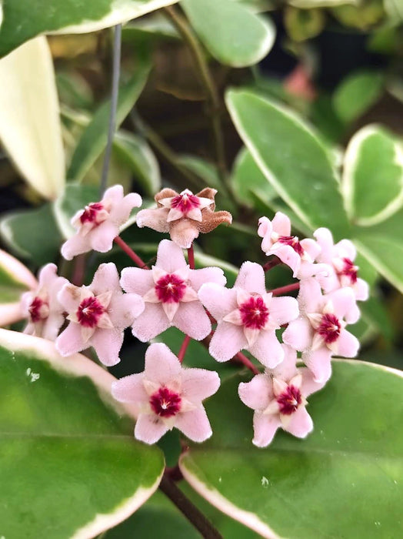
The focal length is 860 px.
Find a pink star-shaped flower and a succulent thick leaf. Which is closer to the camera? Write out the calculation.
Pink star-shaped flower: pixel (168, 396), depth: about 14.5 cm
Succulent thick leaf: pixel (291, 159), depth: about 18.9 cm
Depths: 14.5 < 18.9
Closer: pink star-shaped flower
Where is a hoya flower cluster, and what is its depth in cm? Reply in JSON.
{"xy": [203, 315], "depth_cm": 14.6}
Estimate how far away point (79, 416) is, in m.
0.149
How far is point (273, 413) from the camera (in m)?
0.149
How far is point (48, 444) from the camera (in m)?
0.145
